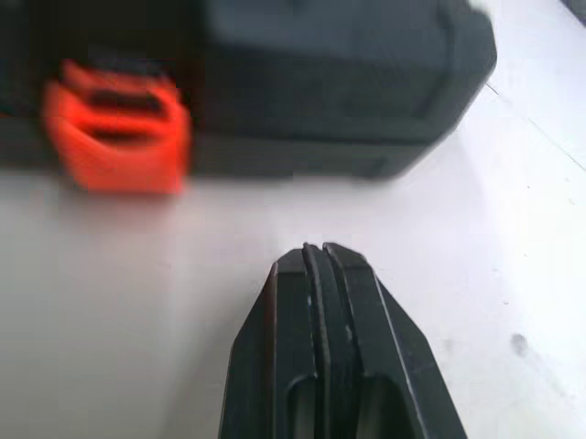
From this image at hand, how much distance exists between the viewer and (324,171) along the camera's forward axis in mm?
133

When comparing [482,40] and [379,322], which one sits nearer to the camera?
[379,322]

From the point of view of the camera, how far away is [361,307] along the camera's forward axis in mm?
64

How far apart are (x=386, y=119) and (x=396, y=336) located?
75mm

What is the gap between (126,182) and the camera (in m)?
0.095

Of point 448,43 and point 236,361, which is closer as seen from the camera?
point 236,361

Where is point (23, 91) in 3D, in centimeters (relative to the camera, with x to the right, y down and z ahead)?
(-6.3, -3.0, 8.4)

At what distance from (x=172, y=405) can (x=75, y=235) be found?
0.054 m

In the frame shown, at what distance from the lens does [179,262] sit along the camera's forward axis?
0.348 feet

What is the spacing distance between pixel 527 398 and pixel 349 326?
10.2 centimetres

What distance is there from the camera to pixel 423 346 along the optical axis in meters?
0.062

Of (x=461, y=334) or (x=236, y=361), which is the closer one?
(x=236, y=361)

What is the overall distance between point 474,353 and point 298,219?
0.078 meters

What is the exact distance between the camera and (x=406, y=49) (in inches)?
3.85

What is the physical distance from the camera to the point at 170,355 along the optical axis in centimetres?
9.4

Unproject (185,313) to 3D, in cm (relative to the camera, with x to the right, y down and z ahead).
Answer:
(-2.9, 2.6, 10.0)

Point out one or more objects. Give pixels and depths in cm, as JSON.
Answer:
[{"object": "latch", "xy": [118, 138], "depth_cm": 8.7}, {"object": "case", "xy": [347, 91], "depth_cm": 9.9}]

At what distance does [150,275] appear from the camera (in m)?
0.102
